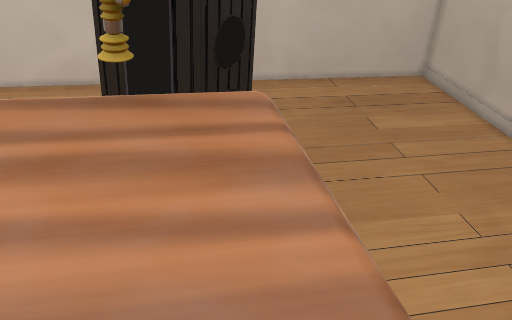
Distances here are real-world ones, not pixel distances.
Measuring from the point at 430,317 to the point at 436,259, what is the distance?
24.6 centimetres

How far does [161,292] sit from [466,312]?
4.264ft

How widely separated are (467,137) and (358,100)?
1.852 feet

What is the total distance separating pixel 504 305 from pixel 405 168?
0.72 m

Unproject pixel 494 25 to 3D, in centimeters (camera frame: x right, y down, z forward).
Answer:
(112.9, -63.7, 231.3)

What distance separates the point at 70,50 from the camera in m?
2.38

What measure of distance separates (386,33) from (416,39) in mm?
198

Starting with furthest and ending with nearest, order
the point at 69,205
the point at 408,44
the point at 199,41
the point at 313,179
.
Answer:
1. the point at 408,44
2. the point at 199,41
3. the point at 313,179
4. the point at 69,205

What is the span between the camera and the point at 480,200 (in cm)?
177.0

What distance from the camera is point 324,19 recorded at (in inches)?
102.20

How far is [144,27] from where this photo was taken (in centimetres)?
99.6

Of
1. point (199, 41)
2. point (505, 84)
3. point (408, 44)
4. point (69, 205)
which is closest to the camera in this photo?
point (69, 205)

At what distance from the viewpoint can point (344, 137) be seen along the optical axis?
7.030 ft

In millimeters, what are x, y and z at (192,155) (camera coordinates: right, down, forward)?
(-38, -3, 292)

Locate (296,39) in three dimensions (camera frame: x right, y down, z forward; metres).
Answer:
(0.217, -0.646, 2.617)

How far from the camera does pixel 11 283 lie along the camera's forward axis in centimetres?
19.5

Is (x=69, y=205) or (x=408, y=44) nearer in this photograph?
(x=69, y=205)

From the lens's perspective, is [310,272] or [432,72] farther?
[432,72]

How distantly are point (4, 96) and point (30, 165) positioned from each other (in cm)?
231.4

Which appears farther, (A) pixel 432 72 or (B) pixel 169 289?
(A) pixel 432 72

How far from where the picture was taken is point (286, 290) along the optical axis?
0.20m

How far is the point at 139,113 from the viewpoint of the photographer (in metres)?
0.34

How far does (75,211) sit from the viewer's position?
0.24m
